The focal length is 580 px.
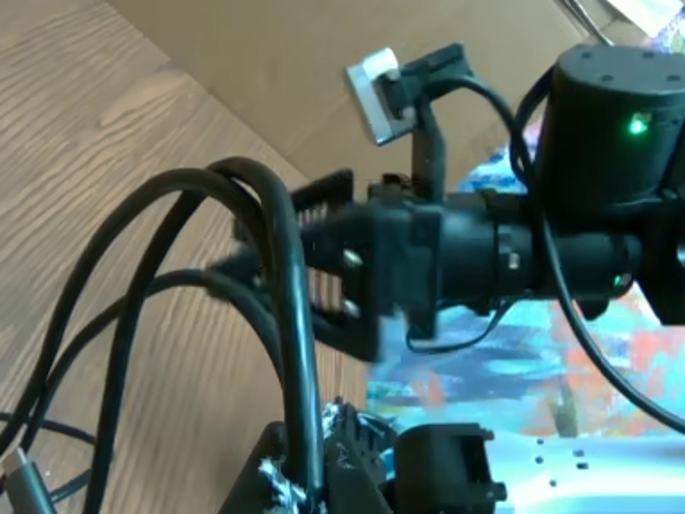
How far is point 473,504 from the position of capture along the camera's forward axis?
1.329ft

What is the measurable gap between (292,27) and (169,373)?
519 millimetres

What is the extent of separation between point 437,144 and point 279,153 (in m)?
0.660

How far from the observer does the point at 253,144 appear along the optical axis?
0.864 metres

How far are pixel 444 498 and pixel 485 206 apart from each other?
0.729 feet

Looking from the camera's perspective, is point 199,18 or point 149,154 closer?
point 149,154

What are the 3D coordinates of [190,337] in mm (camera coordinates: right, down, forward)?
(-143, 75, 541)

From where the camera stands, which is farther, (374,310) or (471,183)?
(471,183)

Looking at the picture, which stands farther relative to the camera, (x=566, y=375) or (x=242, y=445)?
(x=566, y=375)

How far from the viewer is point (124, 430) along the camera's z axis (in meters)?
0.433

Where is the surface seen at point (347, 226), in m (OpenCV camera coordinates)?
(0.002, -0.012, 0.236)

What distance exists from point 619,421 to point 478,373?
30.3cm

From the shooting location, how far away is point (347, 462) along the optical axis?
3.04 inches

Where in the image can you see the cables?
(294, 335)

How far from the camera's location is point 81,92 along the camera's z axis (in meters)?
0.635

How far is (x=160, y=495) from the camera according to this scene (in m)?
0.425

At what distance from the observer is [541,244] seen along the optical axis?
0.285 m

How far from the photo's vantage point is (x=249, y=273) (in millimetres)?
246
